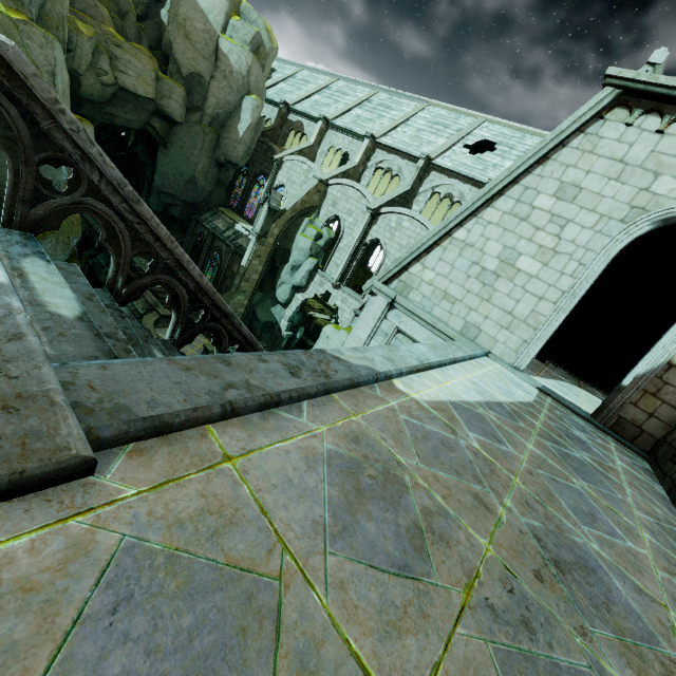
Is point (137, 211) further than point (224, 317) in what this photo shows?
No

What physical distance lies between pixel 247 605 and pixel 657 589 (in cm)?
327

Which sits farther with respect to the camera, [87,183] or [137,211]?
[137,211]

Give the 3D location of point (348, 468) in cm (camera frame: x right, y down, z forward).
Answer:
(6, 81, 211)

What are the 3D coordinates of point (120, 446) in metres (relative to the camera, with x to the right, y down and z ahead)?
(-0.97, 0.48, 1.51)

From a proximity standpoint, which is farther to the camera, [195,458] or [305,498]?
[305,498]

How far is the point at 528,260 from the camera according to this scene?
785 centimetres

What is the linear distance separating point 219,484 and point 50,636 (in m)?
0.71

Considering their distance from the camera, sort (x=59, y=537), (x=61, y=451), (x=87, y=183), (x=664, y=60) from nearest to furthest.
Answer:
(x=59, y=537), (x=61, y=451), (x=87, y=183), (x=664, y=60)

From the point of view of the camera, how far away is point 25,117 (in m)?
2.58

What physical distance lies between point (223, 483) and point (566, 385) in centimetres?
1157

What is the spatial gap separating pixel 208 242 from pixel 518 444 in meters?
31.6

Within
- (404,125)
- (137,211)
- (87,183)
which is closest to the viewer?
(87,183)

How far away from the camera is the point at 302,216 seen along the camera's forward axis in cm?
2858

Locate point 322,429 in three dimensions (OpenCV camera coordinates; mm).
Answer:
(-106, 632, 2340)

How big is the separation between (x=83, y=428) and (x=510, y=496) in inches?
117

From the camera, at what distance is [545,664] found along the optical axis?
157 cm

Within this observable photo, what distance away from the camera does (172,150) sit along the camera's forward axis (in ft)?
92.0

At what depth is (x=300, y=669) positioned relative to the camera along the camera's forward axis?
112cm

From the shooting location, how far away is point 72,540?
1126 mm

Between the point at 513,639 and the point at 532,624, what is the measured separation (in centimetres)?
22

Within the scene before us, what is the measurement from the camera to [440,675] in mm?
1312

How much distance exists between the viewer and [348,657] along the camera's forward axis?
1214 mm
